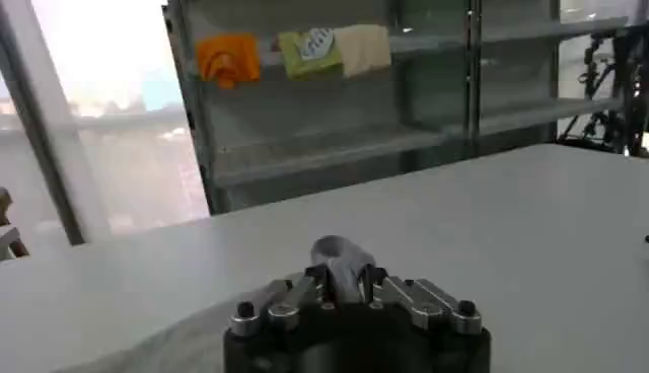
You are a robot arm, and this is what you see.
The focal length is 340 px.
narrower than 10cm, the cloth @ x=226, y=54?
no
